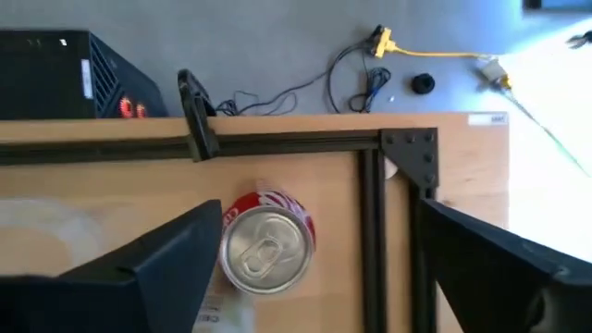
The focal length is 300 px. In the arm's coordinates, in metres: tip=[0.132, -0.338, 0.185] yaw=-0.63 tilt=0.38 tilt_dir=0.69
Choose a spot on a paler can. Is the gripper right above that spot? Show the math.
Paler can: at (268, 244)
Going straight down, the gripper lands at: (287, 186)
Gap right in the picture ~ -0.020 m
Gap up in the picture ~ -0.029 m
Picture right, in the arm's axes = (cos(yaw), sin(yaw)) = (cos(-0.63), sin(-0.63)) = (0.808, -0.589)
Picture up, in the arm's axes = (-sin(yaw), cos(yaw)) = (0.589, 0.808)
Move = gap right * picture right + gap up * picture up = -0.020 * (0.808, -0.589) + (-0.029) * (0.589, 0.808) = (-0.033, -0.012) m
Target = tip + move = (0.132, -0.338) + (-0.033, -0.012) = (0.099, -0.350) m
Distance to move = sqrt((-0.033)**2 + (-0.012)**2) = 0.035 m
Lined up (within 0.02 m)? 0.035 >= 0.02, so no
